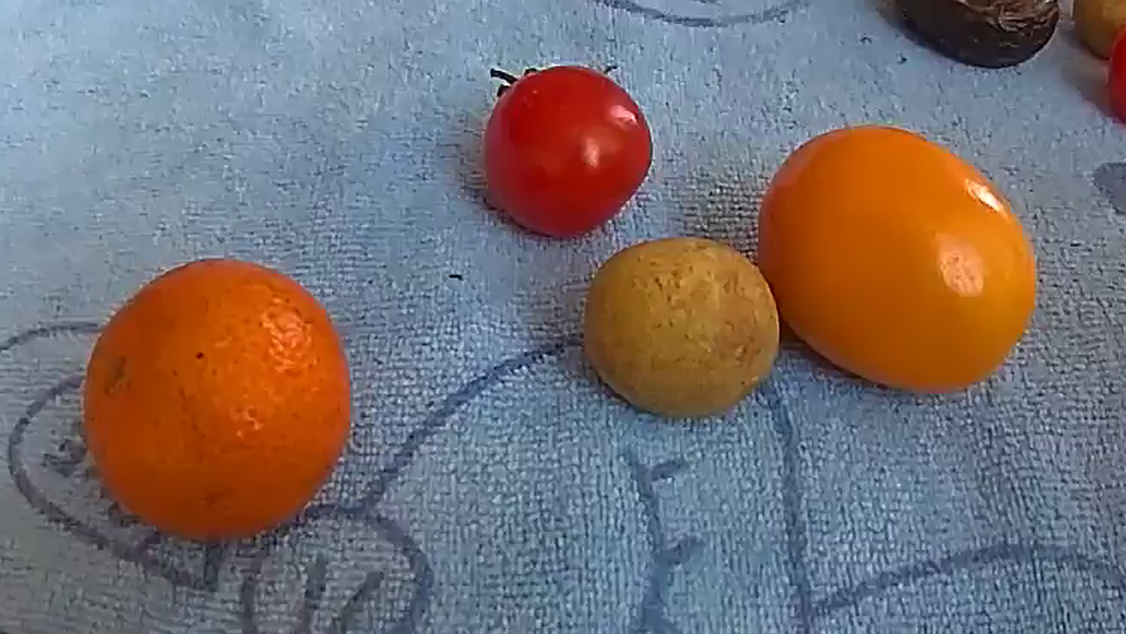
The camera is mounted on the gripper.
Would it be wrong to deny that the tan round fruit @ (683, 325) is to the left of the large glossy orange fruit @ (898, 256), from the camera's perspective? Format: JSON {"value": "yes"}
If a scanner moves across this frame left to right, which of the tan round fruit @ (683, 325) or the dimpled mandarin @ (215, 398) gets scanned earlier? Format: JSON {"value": "the dimpled mandarin"}
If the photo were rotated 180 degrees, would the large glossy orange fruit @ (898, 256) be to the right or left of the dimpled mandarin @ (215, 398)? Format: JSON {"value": "left"}
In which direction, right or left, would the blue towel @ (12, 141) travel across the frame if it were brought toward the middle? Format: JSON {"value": "right"}
